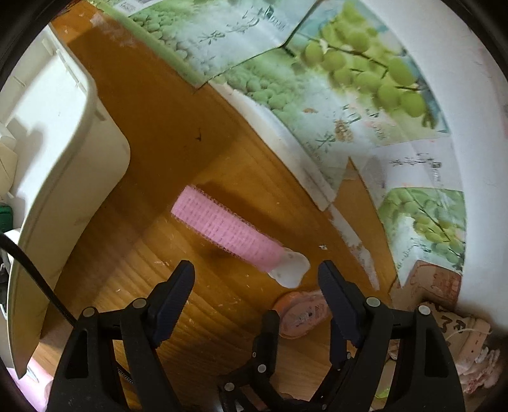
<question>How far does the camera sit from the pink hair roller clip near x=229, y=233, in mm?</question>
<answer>125</answer>
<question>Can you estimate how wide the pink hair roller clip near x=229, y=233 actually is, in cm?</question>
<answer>2.4</answer>
